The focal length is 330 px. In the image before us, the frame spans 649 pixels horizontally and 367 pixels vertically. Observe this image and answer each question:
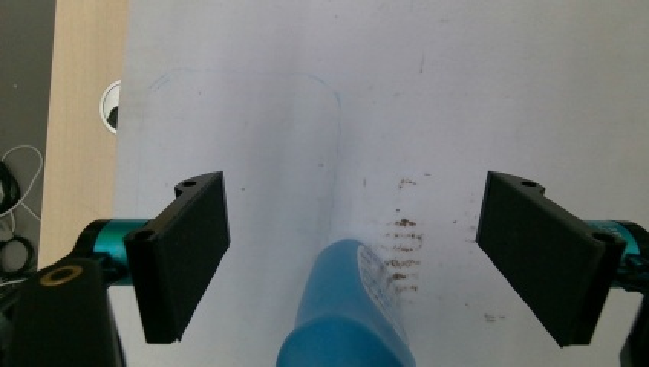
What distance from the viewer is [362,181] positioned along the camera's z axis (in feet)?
0.918

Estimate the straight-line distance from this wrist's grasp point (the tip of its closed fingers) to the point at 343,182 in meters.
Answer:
0.168

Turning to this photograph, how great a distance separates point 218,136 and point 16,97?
3.911 feet

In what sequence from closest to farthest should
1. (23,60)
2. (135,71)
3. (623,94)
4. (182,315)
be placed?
(182,315)
(623,94)
(135,71)
(23,60)

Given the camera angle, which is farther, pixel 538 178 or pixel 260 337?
pixel 260 337

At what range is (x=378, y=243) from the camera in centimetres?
28.0

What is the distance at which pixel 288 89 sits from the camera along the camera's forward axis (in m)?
0.285

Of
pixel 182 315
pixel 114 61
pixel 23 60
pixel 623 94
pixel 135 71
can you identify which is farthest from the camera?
pixel 23 60

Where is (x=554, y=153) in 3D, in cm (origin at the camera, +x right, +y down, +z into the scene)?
(18.3, -2.4, 26.3)

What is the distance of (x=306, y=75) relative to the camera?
0.926 feet

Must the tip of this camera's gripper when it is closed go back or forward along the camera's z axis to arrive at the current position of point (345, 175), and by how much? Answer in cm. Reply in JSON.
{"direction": "forward", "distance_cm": 16.8}

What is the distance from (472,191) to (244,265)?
8.02 inches

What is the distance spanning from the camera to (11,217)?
106.0cm

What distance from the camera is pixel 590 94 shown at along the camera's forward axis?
0.849 feet

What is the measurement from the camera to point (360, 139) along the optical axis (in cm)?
27.9

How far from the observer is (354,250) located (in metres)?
0.248

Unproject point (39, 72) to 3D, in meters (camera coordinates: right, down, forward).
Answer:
(-0.901, -0.351, 1.040)

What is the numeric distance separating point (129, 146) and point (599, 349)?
433 millimetres

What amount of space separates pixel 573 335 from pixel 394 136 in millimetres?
217

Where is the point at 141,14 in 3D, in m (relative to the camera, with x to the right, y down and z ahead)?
(-0.166, -0.153, 0.298)

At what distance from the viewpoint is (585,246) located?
6.7 cm

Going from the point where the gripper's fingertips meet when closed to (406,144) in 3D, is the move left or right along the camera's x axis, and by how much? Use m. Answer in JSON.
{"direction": "right", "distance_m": 0.058}

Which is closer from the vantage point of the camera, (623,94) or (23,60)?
(623,94)

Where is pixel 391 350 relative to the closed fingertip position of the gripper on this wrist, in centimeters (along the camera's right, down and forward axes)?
(1.5, 5.5, 1.0)

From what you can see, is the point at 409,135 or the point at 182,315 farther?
the point at 409,135

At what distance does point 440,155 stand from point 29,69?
1327 millimetres

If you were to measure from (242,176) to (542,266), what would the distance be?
24.7cm
